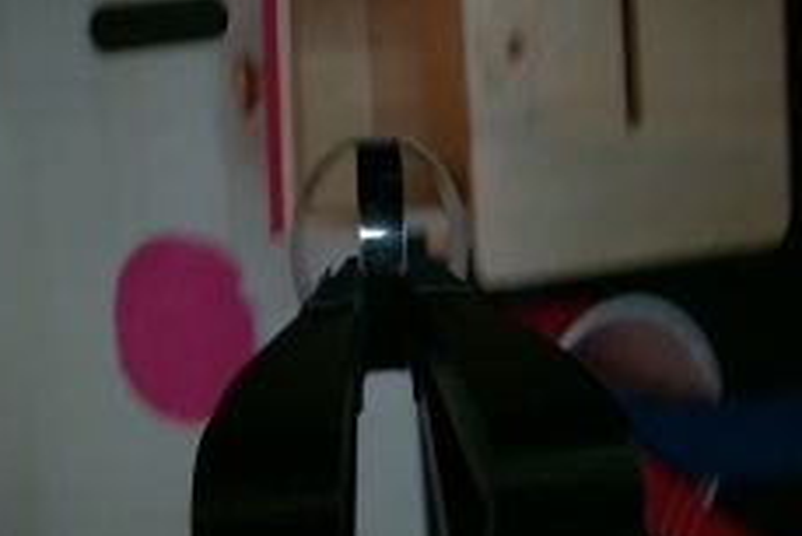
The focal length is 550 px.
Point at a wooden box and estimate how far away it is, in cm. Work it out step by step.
Location: (586, 26)
Endpoints: (266, 55), (784, 35)
Apparent size = √((784 − 266)² + (55 − 35)²) = 518 px
Physical size ≈ 24.5 cm
Distance from the camera = focal length × physical size ÷ apparent size = 550 × 24.5 ÷ 518 = 26.0 cm
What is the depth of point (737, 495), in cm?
38.4
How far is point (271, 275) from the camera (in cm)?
32.9
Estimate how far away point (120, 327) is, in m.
0.322
